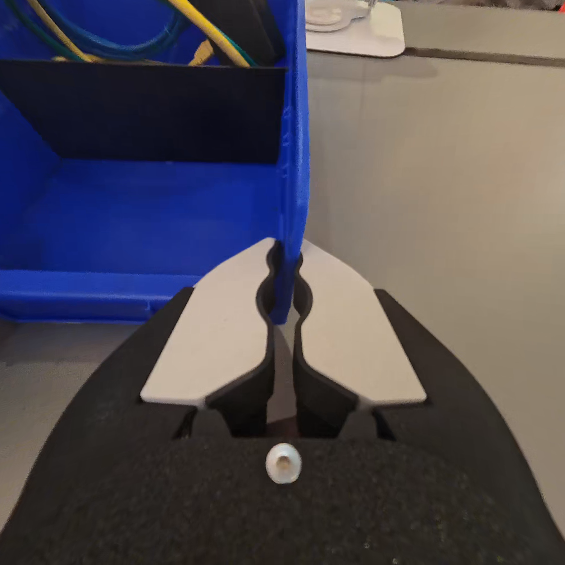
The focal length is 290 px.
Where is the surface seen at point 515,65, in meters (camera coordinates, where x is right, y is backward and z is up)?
(0.285, -0.332, 0.265)

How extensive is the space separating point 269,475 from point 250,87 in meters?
0.21

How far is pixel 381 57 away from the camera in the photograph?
13.26 inches

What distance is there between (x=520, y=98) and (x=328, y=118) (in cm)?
21.9

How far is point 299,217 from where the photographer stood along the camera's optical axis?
0.341 feet

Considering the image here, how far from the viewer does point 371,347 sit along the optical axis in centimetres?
7.6

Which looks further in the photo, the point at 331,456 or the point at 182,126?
the point at 182,126

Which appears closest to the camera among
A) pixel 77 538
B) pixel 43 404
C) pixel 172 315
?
pixel 77 538

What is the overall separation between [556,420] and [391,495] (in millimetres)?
172

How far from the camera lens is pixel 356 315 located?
0.280 ft

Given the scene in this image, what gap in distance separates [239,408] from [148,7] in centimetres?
33.8

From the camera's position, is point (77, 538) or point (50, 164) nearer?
point (77, 538)

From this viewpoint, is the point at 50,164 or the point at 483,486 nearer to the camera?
the point at 483,486

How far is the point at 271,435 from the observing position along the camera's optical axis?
15.3 cm

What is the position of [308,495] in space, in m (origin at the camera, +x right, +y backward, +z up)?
(0.004, -0.048, -0.033)

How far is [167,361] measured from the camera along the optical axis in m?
0.07

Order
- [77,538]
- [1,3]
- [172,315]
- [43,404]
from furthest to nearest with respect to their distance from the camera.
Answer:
[1,3], [43,404], [172,315], [77,538]

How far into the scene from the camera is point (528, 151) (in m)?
0.26

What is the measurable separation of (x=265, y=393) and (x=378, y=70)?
0.39m

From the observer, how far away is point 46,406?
15.8cm

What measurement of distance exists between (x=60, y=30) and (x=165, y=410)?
0.29 meters

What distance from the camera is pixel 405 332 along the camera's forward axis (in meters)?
0.08

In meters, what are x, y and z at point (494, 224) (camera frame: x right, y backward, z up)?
(0.164, -0.218, 0.045)
